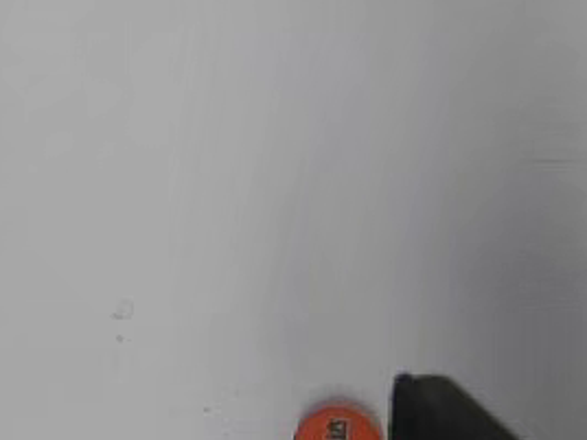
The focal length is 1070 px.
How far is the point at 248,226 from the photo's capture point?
1.233ft

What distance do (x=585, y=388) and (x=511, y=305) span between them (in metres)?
0.034

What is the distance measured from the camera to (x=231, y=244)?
0.375 m

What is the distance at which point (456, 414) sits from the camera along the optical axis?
4.29 inches

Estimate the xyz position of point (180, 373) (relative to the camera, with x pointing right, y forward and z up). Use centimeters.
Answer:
(-3.9, 36.6, -5.3)

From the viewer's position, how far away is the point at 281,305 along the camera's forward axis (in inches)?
14.51

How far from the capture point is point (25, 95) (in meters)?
0.396

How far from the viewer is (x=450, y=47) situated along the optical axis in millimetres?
385

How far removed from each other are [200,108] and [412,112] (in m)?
0.075

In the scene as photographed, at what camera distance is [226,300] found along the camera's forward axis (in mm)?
370

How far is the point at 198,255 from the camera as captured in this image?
375 millimetres

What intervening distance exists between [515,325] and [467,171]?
5.4cm

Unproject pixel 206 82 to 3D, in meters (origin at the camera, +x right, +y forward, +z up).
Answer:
(-0.031, 0.390, 0.050)

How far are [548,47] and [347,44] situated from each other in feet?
0.223

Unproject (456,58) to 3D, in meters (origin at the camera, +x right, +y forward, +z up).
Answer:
(0.056, 0.384, 0.056)

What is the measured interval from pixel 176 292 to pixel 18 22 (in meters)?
0.123

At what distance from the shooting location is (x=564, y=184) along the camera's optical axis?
37.0 cm

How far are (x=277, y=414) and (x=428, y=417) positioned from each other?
10.14 inches
